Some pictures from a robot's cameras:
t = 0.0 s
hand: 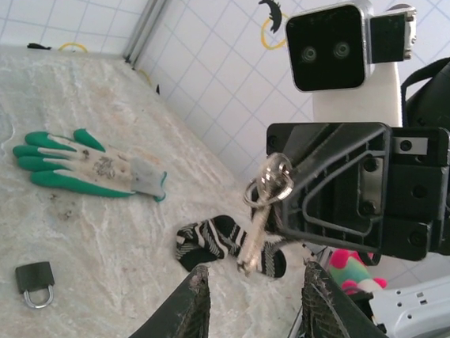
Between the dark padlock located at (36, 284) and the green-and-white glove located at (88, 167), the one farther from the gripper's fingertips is the green-and-white glove.
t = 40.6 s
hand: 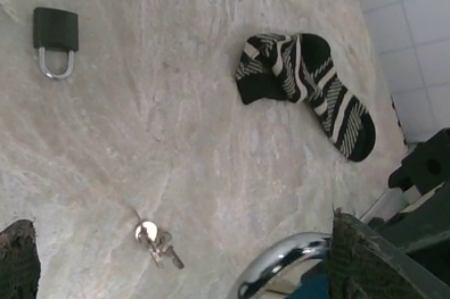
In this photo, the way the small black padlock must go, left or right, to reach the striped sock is right.
